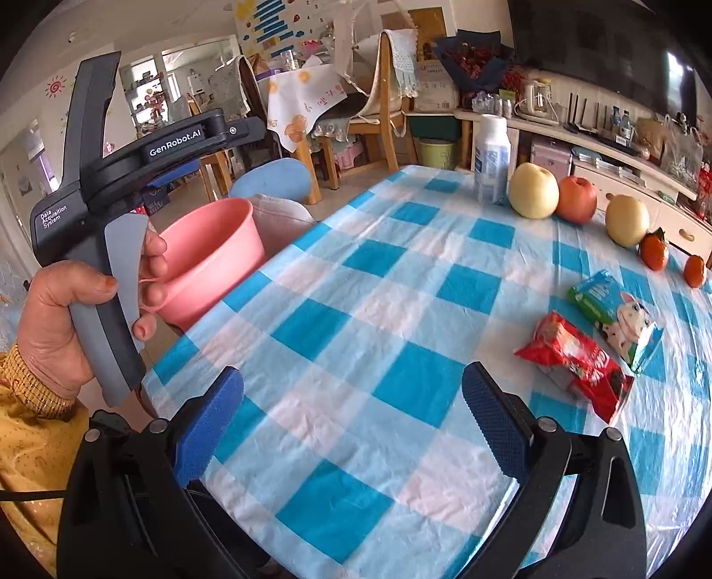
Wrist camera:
In this image, the depth of the spot at pixel x=471, y=339 is roughly 8.2 inches.
From the lens, the spot at pixel x=547, y=252 is about 10.5 inches away.
The spot at pixel x=387, y=95 is at a depth of 41.4 inches.
From the lens, the spot at pixel x=436, y=352 is about 8.1 inches away.
The spot at pixel x=188, y=370 has a depth from the camera of 8.8 inches.
